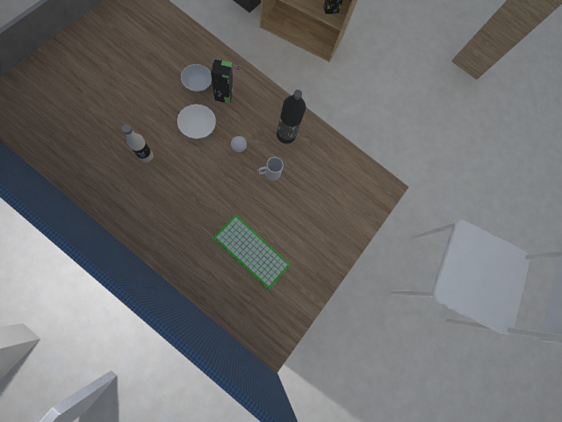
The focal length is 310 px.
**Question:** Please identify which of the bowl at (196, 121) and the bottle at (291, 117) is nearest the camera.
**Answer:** The bottle is in front.

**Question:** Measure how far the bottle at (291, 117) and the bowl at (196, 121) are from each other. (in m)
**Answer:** Straight line: 0.45 meters.

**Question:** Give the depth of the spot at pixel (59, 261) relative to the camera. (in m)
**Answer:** That's 1.74 meters.

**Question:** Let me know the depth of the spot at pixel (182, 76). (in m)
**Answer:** Roughly 1.38 meters.

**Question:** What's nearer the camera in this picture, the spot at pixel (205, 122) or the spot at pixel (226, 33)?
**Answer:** Closer: the spot at pixel (205, 122)

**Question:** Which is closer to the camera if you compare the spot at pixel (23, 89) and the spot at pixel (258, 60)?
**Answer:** Going with the spot at pixel (23, 89).

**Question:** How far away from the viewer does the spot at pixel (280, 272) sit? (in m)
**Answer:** Maybe 1.25 meters.

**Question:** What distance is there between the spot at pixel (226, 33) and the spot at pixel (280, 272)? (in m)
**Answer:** 1.83 meters

